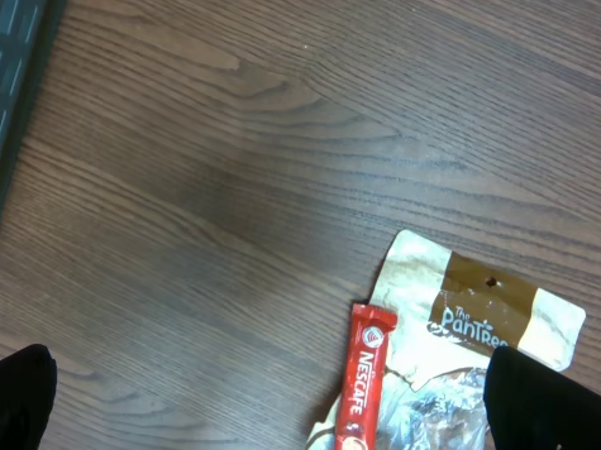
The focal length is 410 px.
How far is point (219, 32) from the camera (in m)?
0.307
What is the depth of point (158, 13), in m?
0.308
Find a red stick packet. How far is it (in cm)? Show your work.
Position in the image: (372, 319)
Endpoints: (345, 376), (380, 381)
Size in pixels = sqrt((380 - 345)^2 + (381 - 376)^2) = 35 px
Real size: about 2.6 cm
Depth = focal length * real size / size in pixels = 410 * 2.6 / 35 = 30.5 cm
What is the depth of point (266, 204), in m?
0.321
